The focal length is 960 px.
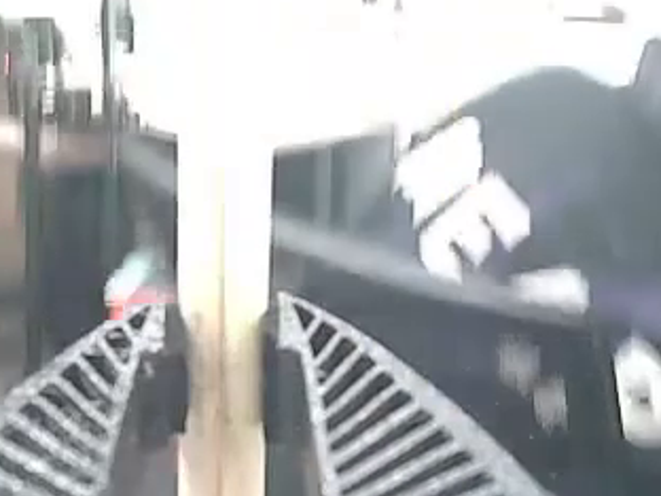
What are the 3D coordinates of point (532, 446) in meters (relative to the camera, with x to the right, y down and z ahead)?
(0.113, 0.110, 0.562)

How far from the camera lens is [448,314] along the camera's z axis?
56.7 centimetres

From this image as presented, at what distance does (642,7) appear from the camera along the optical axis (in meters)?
2.159

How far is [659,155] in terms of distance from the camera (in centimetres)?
57.9

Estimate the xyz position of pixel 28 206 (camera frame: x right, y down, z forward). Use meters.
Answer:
(-0.596, -0.081, 1.874)

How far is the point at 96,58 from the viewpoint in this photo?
208.3cm

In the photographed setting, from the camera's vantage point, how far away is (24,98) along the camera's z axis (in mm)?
1888

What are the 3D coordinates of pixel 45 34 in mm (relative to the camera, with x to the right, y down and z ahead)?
(-584, -435, 1915)

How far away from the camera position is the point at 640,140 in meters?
0.586

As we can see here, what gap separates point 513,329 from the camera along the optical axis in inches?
21.81

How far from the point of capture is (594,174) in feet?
1.919

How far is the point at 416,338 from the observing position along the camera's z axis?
57.6 centimetres
